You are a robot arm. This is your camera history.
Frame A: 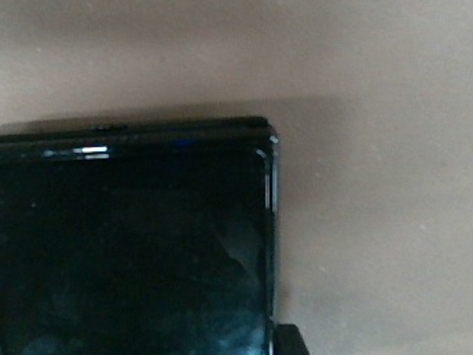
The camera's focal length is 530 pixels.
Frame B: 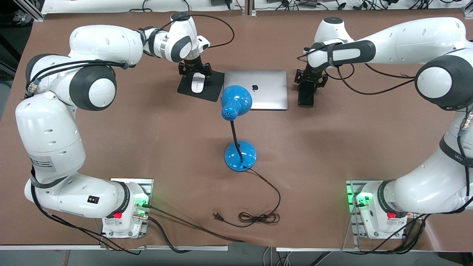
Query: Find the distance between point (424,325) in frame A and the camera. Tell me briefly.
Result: About 159 millimeters from the camera.
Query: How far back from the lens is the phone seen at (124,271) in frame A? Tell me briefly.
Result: 124 millimeters, roughly.
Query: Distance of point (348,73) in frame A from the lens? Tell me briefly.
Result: I'd say 122 millimeters.
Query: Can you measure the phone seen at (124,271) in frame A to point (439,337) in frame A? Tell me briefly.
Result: The distance is about 95 millimeters.
